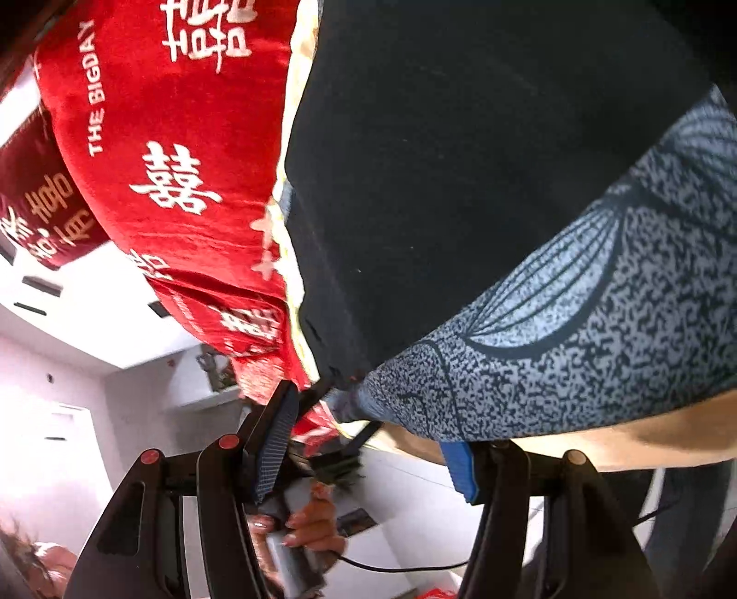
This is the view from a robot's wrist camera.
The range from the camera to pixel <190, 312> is 1.099 metres.
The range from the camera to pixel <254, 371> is 1.638 metres.
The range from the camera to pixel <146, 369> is 2.495 metres.
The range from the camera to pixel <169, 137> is 0.347 metres.
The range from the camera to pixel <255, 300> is 1.038 metres.
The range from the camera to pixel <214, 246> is 0.676 metres.
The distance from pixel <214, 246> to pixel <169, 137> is 0.359 metres.
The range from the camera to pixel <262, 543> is 0.188 metres.
